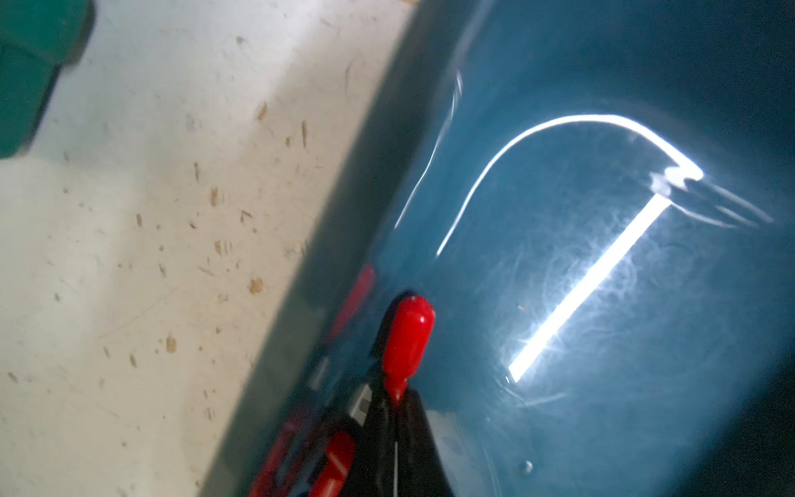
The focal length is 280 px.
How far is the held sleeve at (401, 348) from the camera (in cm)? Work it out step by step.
Physical size ≈ 1.2 cm
Edges: (386, 344), (422, 355)
Size in pixels = sqrt((422 - 386)^2 + (355 - 344)^2) = 38 px
Distance from the camera = focal length * physical size / size in pixels = 280 * 1.2 / 38 = 8.8 cm
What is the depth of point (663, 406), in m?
0.09
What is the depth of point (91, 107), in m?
0.10
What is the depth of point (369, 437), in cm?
7.2
